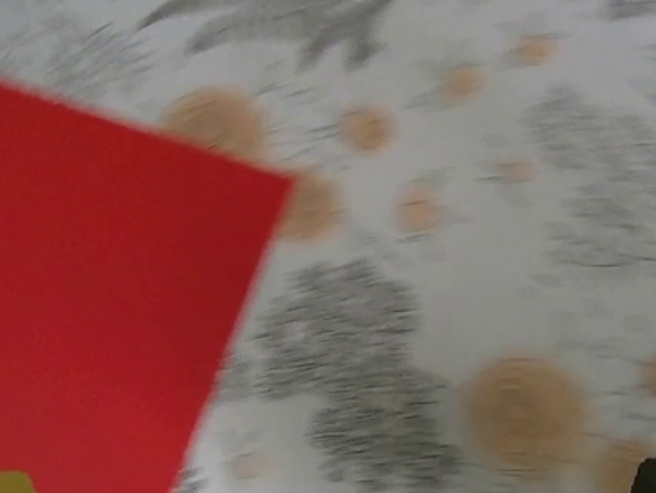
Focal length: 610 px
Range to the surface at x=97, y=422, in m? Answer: About 0.192 m.
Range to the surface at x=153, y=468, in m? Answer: About 0.189 m.
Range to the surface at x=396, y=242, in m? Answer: About 0.217 m.
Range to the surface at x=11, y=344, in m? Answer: About 0.199 m.
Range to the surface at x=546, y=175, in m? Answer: About 0.229 m.
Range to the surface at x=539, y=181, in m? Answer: About 0.228 m.
